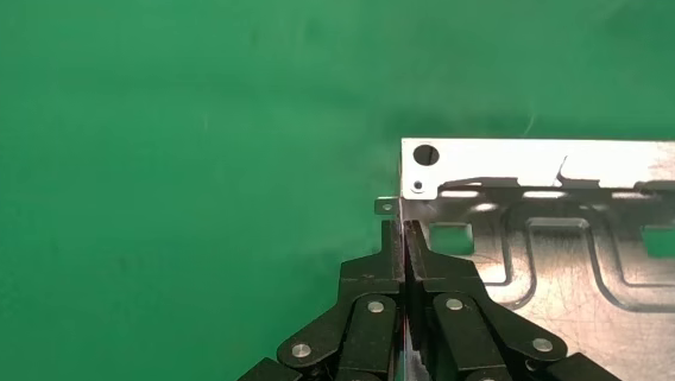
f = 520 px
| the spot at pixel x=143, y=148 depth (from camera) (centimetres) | 21.6 |
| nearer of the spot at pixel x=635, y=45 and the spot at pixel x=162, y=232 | spot at pixel x=162, y=232 |
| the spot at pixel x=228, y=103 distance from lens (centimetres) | 23.1 |
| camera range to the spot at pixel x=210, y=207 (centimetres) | 20.9 |
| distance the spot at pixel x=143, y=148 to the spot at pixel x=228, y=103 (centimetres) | 4.0 |
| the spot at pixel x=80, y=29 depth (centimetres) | 24.0 |
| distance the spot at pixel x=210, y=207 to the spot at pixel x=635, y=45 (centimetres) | 21.8 |
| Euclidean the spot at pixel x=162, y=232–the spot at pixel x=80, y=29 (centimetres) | 10.3 |
